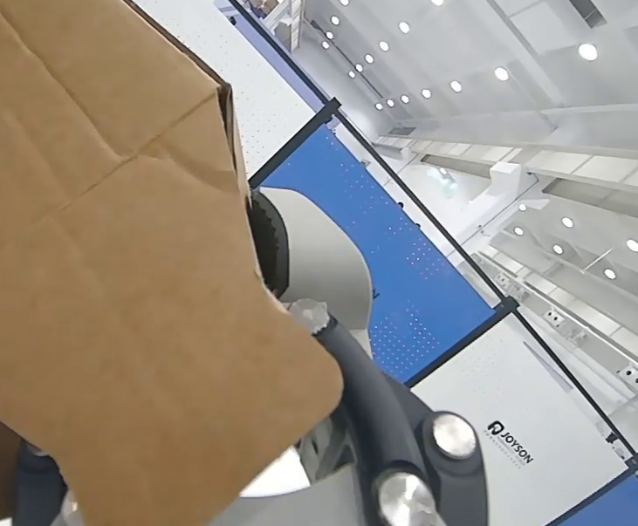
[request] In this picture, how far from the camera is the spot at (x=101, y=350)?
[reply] 6.4 cm from the camera.
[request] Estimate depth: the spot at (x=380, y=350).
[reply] 254.0 cm or so.
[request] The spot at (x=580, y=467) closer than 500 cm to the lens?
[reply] Yes
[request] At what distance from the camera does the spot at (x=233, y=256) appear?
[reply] About 7.0 cm.
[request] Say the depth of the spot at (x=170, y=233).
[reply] The depth is 7.0 cm.
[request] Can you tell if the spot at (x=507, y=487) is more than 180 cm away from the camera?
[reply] Yes
